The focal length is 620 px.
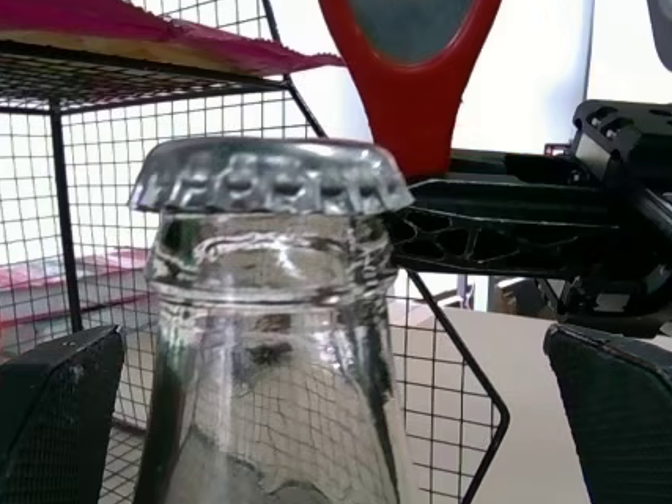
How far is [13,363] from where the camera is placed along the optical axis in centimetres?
7.1

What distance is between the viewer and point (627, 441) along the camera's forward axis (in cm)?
8.0

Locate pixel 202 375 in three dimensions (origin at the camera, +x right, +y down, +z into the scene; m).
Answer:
(-0.017, 0.016, 0.077)

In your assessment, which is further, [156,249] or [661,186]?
[661,186]

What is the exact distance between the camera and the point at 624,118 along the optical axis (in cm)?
16.2

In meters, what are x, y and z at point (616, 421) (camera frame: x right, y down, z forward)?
(0.036, 0.022, 0.082)

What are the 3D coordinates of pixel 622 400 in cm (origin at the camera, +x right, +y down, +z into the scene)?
(3.7, 1.9, 8.1)

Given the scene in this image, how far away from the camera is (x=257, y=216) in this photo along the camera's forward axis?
76mm

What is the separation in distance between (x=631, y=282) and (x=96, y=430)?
5.22 inches

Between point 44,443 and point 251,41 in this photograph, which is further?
point 251,41

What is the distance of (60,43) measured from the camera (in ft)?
0.621

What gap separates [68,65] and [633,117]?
7.01 inches

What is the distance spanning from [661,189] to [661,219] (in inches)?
0.50

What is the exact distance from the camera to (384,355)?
0.284 feet

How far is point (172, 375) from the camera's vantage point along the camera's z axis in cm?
7.8

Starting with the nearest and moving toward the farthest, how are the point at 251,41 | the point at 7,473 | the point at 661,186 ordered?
the point at 7,473 → the point at 661,186 → the point at 251,41

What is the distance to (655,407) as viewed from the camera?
0.243 feet

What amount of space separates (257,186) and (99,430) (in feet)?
0.136

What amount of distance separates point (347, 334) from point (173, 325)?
0.075 feet

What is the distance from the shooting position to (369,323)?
0.279ft

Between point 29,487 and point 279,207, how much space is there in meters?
0.042

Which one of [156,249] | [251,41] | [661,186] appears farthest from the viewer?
[251,41]

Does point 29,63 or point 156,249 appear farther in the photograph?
point 29,63
